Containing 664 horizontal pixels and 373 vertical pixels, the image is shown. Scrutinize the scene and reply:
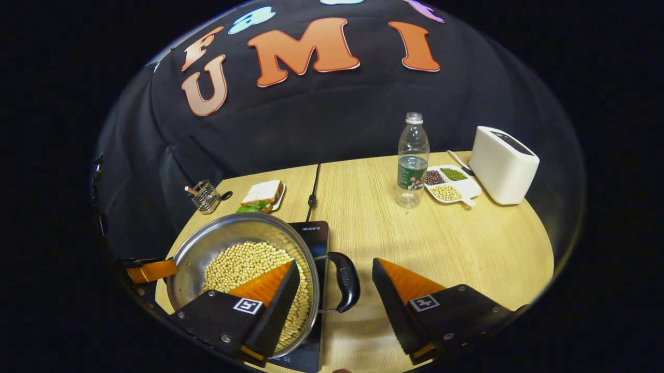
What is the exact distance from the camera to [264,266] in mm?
222

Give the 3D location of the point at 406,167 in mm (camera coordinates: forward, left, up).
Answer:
(289, -139, 50)

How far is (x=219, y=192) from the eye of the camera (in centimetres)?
54.3

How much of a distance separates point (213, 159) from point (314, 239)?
66.8 cm

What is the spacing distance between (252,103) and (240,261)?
55.3 centimetres

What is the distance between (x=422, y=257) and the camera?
24.4 cm

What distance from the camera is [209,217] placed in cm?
41.9

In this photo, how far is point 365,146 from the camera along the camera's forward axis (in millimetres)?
591

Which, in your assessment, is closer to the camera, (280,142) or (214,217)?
(214,217)

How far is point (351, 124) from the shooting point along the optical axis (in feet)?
1.746

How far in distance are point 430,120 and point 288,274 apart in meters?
0.678

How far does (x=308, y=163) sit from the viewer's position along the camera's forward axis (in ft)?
2.098

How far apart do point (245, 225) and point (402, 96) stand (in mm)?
620

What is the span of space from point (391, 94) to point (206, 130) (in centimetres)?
74.8

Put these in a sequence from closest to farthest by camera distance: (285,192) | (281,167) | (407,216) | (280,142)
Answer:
(407,216)
(285,192)
(280,142)
(281,167)

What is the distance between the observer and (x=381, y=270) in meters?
0.129

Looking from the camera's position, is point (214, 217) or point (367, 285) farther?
point (214, 217)

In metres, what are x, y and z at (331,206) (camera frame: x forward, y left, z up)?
(0.398, 0.004, -0.043)

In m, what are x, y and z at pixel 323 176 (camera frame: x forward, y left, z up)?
(0.512, 0.029, 0.048)

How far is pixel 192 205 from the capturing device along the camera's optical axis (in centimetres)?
63.8

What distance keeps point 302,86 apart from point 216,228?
1.692 feet

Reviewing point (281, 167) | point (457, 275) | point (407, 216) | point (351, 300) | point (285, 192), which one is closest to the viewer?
point (351, 300)

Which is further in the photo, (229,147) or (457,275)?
(229,147)
